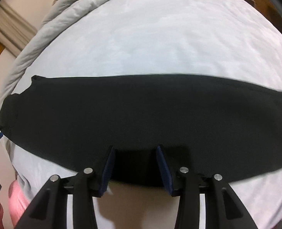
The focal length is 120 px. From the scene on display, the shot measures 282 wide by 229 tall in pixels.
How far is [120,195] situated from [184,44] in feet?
0.91

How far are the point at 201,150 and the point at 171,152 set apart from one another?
3.5cm

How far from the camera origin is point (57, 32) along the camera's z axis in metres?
0.43

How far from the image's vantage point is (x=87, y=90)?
187 millimetres

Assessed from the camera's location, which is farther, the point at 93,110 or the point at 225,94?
the point at 93,110

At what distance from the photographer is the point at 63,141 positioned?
0.520 feet

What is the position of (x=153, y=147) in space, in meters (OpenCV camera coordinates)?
(0.014, 0.037, 0.131)

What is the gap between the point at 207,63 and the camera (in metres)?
0.16

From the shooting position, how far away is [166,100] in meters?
0.15

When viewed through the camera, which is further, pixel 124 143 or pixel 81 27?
pixel 81 27

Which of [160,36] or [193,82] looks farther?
[160,36]

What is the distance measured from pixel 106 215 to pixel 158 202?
0.08 meters

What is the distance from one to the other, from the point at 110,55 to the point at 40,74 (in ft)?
1.13

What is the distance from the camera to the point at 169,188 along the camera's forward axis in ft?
0.22

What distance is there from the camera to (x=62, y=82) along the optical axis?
0.21 metres

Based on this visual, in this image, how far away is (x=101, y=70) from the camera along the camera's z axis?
0.731ft

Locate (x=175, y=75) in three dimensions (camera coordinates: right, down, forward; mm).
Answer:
(52, -59, 168)
